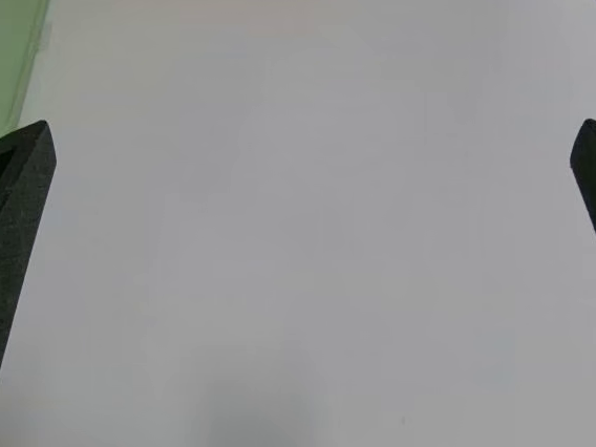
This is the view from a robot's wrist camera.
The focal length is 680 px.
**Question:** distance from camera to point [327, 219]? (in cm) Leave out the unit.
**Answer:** 34.7

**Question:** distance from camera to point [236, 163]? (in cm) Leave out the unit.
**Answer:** 36.3

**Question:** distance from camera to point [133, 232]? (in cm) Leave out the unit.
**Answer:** 32.6

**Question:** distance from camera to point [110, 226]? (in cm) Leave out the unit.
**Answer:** 32.6

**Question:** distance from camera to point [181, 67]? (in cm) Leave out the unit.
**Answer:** 40.7

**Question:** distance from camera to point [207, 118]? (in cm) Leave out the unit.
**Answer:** 38.3

